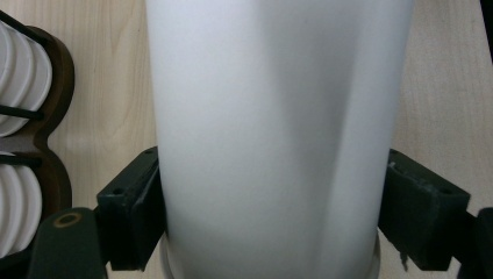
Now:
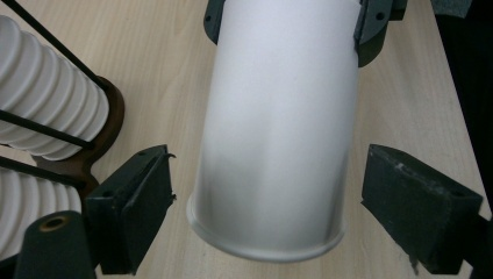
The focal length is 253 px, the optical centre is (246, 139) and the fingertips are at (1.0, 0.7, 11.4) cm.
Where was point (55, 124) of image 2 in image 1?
out of view
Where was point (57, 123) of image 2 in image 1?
out of view
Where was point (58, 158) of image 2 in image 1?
[3, 134]
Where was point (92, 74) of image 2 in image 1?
[19, 25]
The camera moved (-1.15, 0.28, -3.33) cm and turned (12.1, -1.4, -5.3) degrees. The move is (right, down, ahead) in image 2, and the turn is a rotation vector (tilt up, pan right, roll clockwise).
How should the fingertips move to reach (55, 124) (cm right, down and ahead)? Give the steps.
Same point in image 1: out of view, so can't triangulate
Depth by eye ~ 20.0 cm
Right of the camera ~ -15.3 cm
Down from the camera ~ -1.2 cm
Offset = (right, down, depth) - fingertips = (-15.3, -1.2, 20.0) - (1.0, 0.7, 11.4) = (-16.3, -1.9, 8.6) cm
Between the fingers? no
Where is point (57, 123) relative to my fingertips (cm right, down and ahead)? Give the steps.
Same point in image 1: out of view, so can't triangulate
Depth by eye ~ 20.1 cm
Right of the camera ~ -15.2 cm
Down from the camera ~ -1.3 cm
Offset = (right, down, depth) - fingertips = (-15.2, -1.3, 20.1) - (1.0, 0.7, 11.4) = (-16.2, -2.0, 8.7) cm
Between the fingers? no
